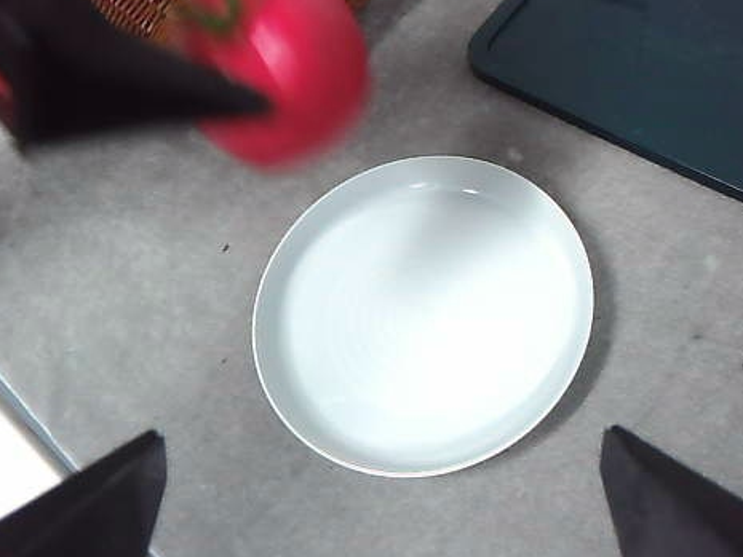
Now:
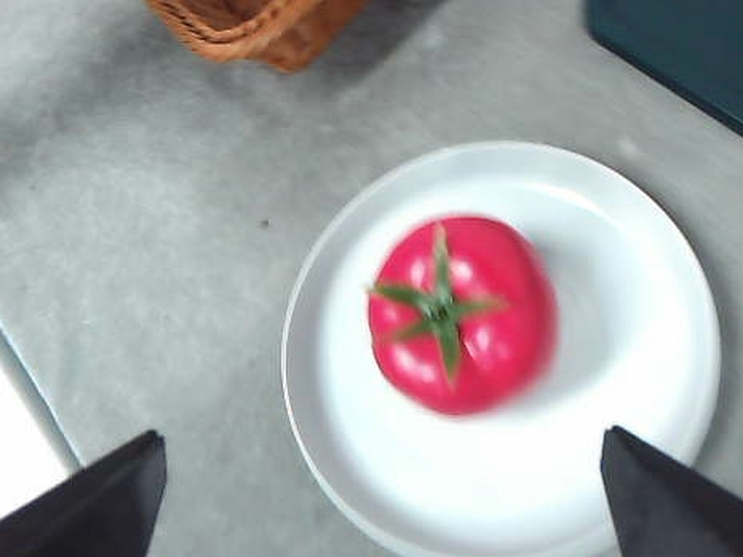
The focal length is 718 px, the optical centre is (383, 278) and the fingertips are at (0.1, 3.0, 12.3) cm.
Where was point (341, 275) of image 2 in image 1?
[295, 278]
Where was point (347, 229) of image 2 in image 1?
[297, 239]
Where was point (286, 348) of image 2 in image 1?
[256, 338]
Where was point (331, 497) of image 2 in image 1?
[306, 447]
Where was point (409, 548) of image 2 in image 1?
[376, 479]
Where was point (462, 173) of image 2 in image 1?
[386, 185]
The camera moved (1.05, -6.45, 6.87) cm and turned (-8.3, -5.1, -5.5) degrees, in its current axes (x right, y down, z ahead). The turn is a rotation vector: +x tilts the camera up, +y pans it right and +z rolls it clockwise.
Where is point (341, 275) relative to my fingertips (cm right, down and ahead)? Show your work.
Same point in image 1: (295, 278)
Lens distortion: small
Without the rotation = (295, 278) rotated by (8.3, 5.1, 5.5) degrees = (364, 168)
Disparity in y = 168 − 275 = -107 px
Pixels from centre = 168 − 278 = -110 px
Depth = (focal length × move down − pixels from centre × move ahead) / disparity = (718 × (-6.45) − (-110) × 6.87) / (-107) = (-4631.1 − (-755.7)) / (-107) = -3875.4 / (-107) = 36.2 cm
Right of the camera = (x − centre x) × depth / focal length = (341 − 383) × 36.2 / 718 = -2.1 cm
Down from the camera = (y − centre y) × depth / focal length = (275 − 278) × 36.2 / 718 = -0.2 cm
From the fingertips = (right, down, depth) − fingertips = (-2.1, -0.2, 36.2) − (0.1, 3.0, 12.3) = (-2.2, -3.2, 23.9) cm
Between the fingers? no
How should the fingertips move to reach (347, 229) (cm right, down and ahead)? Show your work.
Same point in image 1: (297, 239)
Lens distortion: small
Without the rotation = (297, 239) rotated by (8.3, 5.1, 5.5) degrees = (370, 129)
Disparity in y = 129 − 229 = -100 px
Pixels from centre = 129 − 278 = -149 px
Depth = (focal length × move down − pixels from centre × move ahead) / disparity = (718 × (-6.45) − (-149) × 6.87) / (-100) = (-4631.1 − (-1023.63)) / (-100) = -3607.47 / (-100) = 36.1 cm
Right of the camera = (x − centre x) × depth / focal length = (347 − 383) × 36.1 / 718 = -1.8 cm
Down from the camera = (y − centre y) × depth / focal length = (229 − 278) × 36.1 / 718 = -2.5 cm
From the fingertips = (right, down, depth) − fingertips = (-1.8, -2.5, 36.1) − (0.1, 3.0, 12.3) = (-1.9, -5.5, 23.8) cm
Between the fingers? no
